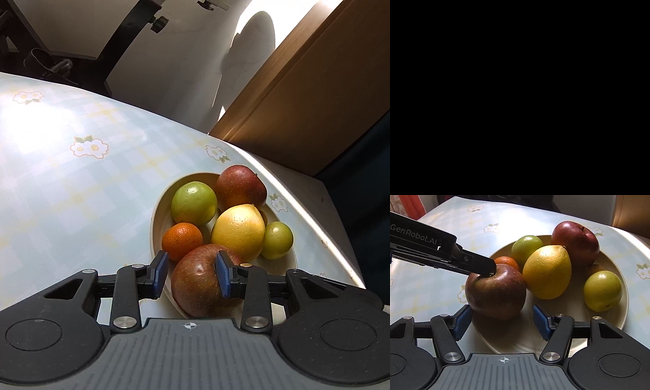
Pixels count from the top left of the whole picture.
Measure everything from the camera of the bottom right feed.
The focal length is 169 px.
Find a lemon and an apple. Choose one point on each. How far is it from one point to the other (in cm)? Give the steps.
Lemon: pixel (547, 271), depth ≈ 17.4 cm
Apple: pixel (496, 293), depth ≈ 16.2 cm
Difference in the image plane ≈ 5.6 cm
Depth difference = 17.4 - 16.2 = 1.2 cm
Straight-line distance = sqrt(difference in the image plane^2 + depth difference^2) = sqrt(5.6^2 + 1.2^2) = 5.7 cm
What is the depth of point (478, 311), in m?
0.172
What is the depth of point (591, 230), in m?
0.298
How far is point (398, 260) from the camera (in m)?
0.342
